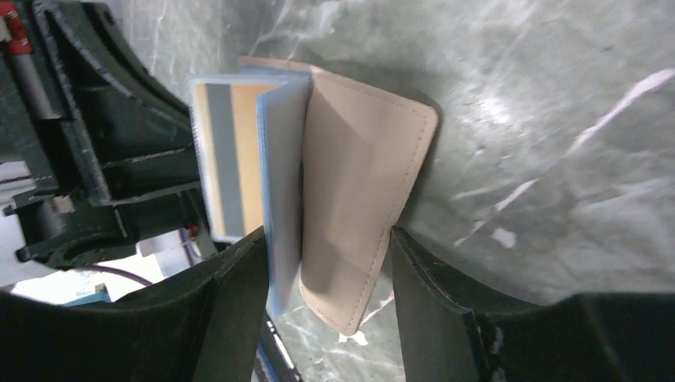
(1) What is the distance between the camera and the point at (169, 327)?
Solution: 2.4 inches
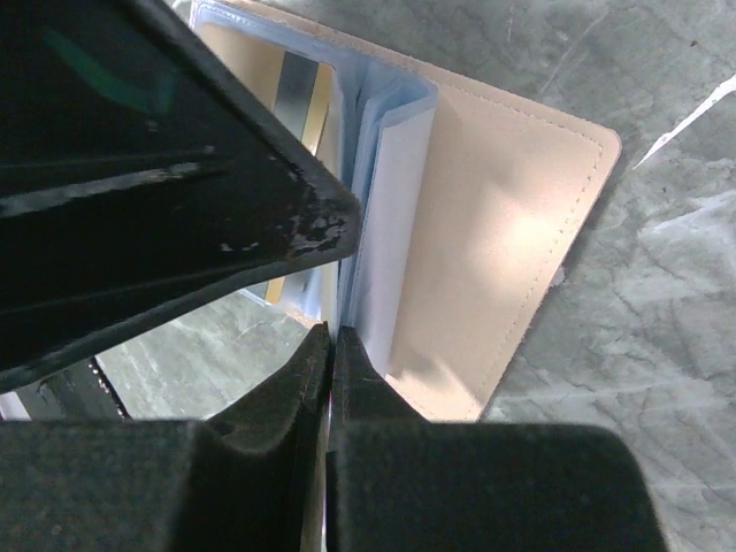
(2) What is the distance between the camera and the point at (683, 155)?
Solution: 4.6 inches
